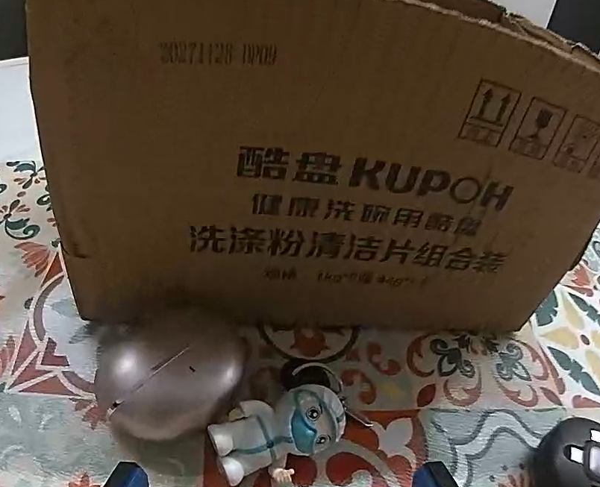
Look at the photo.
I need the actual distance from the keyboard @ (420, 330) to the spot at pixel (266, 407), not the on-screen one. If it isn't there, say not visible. not visible
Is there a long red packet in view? No
Measure how far the spot at pixel (299, 461) and the silver egg @ (170, 385) are from each other. If it isn't there, say not visible. Around 59 millimetres, point to point.
Can you tell how far the figurine is from the camera? If it isn't there, say not visible. Looks like 149 millimetres.
If I'm looking through this camera, how far away is the spot at pixel (125, 435)? The camera is 158 millimetres from the spot at pixel (125, 435).
Calculate the distance from the spot at pixel (188, 310) to the spot at pixel (329, 250). About 61 millimetres.
